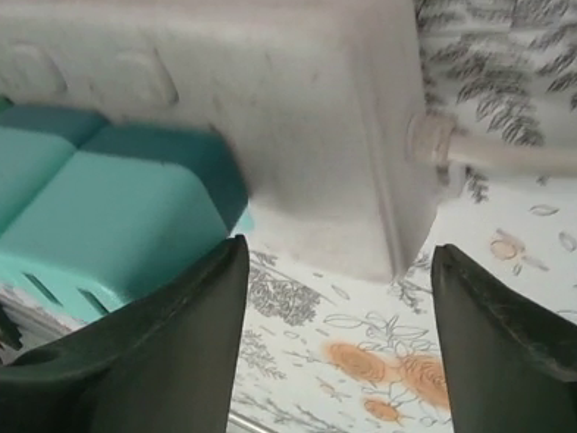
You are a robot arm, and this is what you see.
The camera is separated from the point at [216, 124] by 14.0cm.
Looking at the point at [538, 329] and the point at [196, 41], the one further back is the point at [196, 41].
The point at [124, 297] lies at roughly 12.4cm from the camera.
